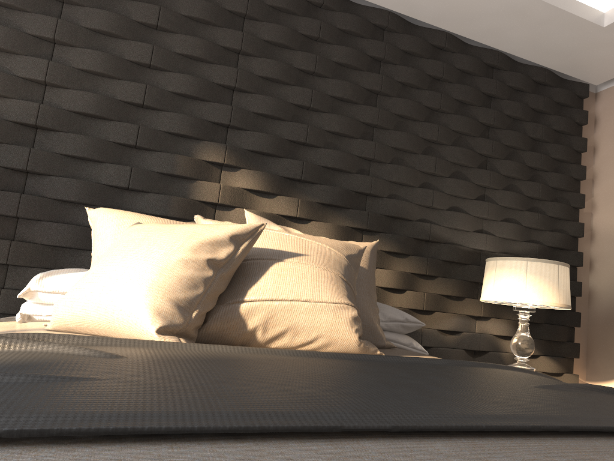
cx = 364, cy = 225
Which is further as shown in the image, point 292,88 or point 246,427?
point 292,88

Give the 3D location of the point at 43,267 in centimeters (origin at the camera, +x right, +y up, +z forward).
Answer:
(-136, -18, 224)

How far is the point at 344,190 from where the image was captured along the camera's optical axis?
284 centimetres

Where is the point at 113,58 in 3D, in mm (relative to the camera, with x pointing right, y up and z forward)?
(-1153, 763, 2415)

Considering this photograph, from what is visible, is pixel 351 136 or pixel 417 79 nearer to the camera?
pixel 351 136

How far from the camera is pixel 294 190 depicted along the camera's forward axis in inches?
109

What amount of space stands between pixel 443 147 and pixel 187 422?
8.96 ft

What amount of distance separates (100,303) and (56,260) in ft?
3.59

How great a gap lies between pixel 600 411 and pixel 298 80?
2284mm

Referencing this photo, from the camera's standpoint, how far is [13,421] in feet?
1.86

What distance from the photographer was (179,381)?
31.6 inches

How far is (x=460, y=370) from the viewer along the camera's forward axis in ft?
4.36

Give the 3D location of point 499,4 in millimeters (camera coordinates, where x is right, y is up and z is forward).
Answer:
(747, 1220, 2918)

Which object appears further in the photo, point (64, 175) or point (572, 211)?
point (572, 211)

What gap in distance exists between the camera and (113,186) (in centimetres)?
240

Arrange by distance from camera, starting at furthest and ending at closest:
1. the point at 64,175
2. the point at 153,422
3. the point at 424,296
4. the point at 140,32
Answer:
the point at 424,296 > the point at 140,32 > the point at 64,175 > the point at 153,422

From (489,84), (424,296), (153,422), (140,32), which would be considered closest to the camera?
(153,422)

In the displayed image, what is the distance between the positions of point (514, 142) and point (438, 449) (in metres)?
2.92

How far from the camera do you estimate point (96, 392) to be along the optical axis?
69 cm

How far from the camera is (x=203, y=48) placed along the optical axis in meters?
2.59

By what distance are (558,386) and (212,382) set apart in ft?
2.61

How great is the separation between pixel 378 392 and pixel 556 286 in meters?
1.96

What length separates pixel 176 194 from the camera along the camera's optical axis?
98.7 inches
